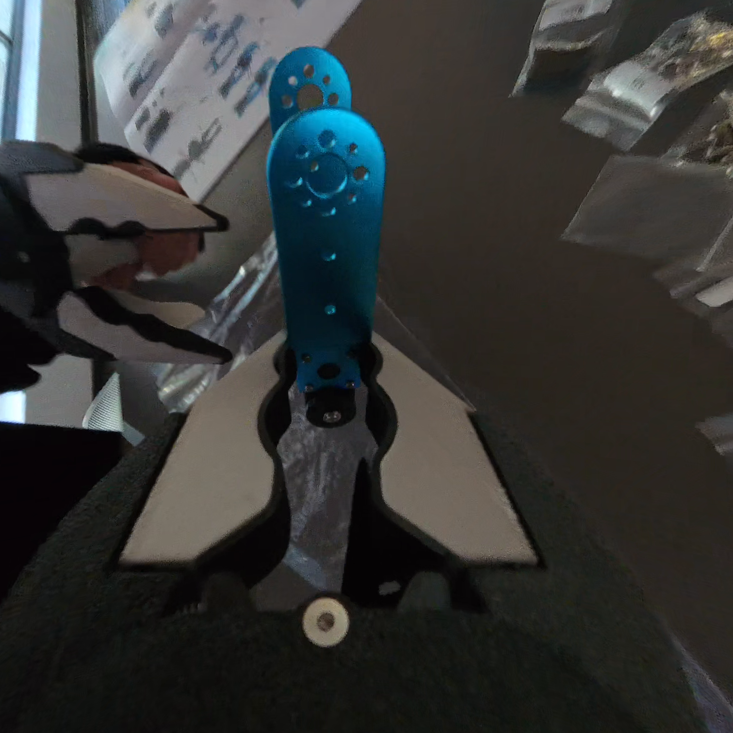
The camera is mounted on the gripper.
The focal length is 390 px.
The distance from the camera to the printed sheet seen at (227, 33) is 365 mm.
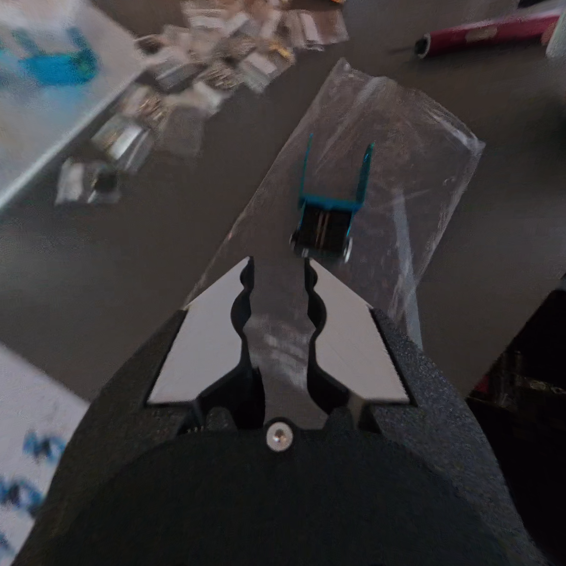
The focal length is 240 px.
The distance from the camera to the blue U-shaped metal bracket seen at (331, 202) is 202 mm.
